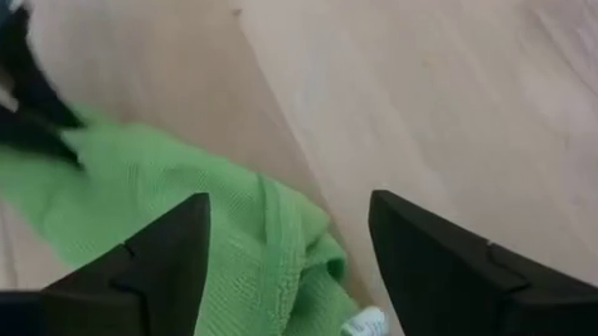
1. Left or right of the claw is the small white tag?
right
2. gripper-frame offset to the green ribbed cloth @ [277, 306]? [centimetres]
right by 0.1, down by 6.5, forward by 3.5
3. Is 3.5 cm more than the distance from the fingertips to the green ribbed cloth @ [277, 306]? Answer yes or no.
no
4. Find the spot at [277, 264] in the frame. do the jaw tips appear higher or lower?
higher
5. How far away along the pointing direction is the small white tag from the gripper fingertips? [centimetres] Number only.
3.0
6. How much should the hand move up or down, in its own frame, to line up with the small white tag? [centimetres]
down by 7.2
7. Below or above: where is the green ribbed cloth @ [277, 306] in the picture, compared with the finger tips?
below
